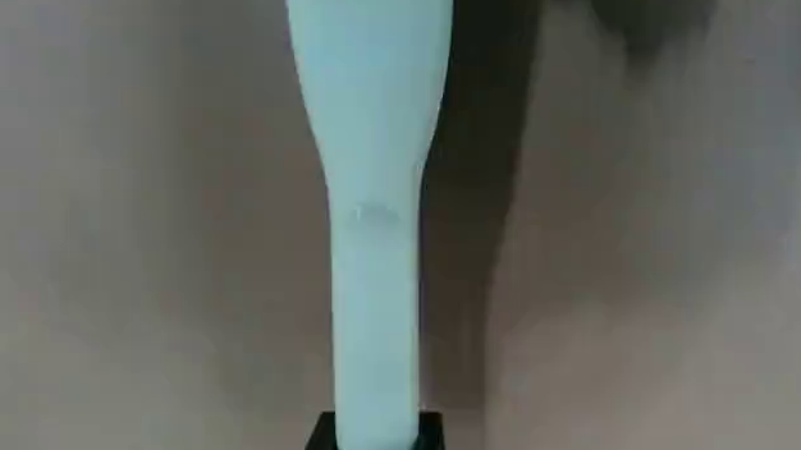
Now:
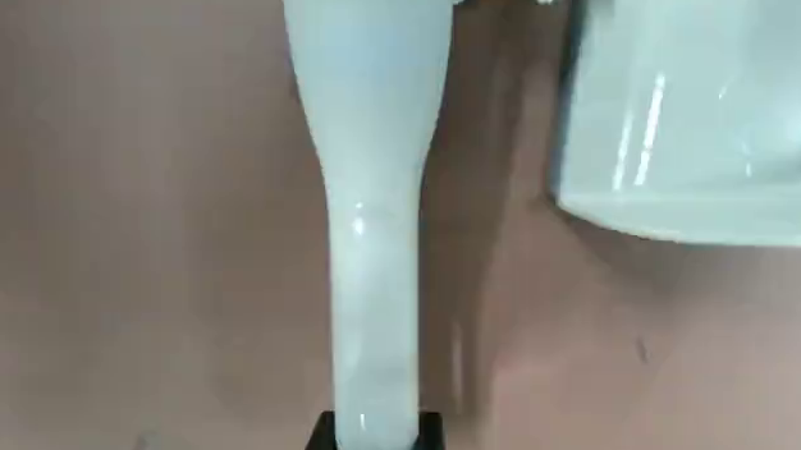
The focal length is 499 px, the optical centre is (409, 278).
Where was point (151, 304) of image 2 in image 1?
hidden
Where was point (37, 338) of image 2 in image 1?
[237, 315]
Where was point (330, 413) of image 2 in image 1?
on the gripper
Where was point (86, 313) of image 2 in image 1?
[287, 292]
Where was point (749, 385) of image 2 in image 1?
out of view
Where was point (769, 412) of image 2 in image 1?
out of view
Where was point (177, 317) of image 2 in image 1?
hidden
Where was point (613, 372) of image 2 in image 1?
out of view
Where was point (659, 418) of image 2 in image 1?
out of view
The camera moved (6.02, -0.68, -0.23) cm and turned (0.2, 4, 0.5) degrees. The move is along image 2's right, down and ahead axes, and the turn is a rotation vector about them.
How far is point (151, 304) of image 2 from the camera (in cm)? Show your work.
In image 1: hidden, so can't triangulate
Depth ≈ 17.5 cm
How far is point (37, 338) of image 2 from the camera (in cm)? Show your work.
In image 1: (237, 315)
Lens distortion: small
Without the rotation = (237, 315) rotated by (-0.2, -4, -0.5) degrees = (197, 319)
Disparity in x = 197 − 37 = 160 px
Pixels from centre = 197 − 409 = -212 px
Depth = (focal length × move right − pixels from centre × move ahead) / disparity = (499 × 6.02 − (-212) × (-0.23)) / 160 = (3003.98 − 48.76) / 160 = 2955.22 / 160 = 18.5 cm
